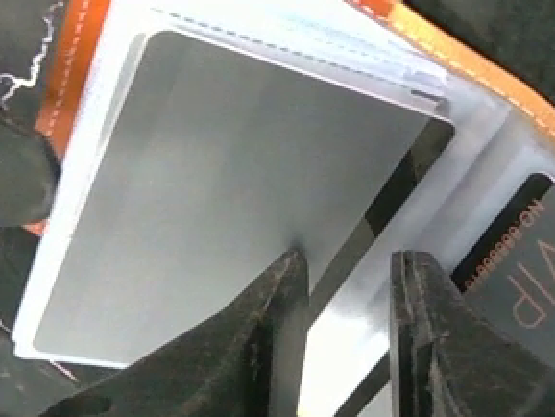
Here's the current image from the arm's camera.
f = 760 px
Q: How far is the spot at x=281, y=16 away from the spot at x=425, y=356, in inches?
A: 2.6 inches
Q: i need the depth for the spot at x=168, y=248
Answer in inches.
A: 5.8 inches
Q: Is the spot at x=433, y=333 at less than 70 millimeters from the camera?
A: no
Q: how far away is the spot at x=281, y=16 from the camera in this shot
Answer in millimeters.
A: 129 millimeters
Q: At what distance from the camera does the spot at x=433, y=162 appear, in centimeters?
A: 12.9 centimeters
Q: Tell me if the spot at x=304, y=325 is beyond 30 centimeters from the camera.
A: no
